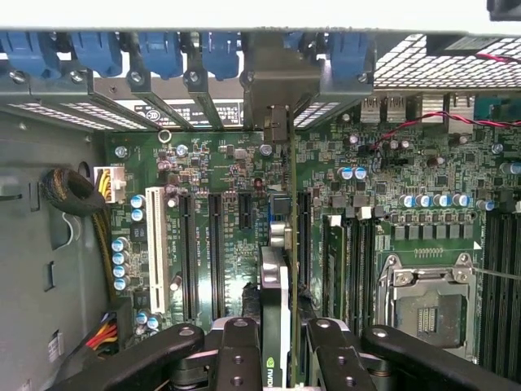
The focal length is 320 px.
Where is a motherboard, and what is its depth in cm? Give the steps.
Location: (393, 209)
Endpoints: (113, 216), (488, 242)
Size in the image = √((488 - 113)² + (242 - 216)²) = 376 px
Actual size ≈ 27.7 cm
Distance = focal length · actual size / size in the image = 320 · 27.7 / 376 = 23.6 cm
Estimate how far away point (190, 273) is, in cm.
22.9
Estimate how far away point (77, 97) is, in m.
0.115
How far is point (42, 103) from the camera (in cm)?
12.2
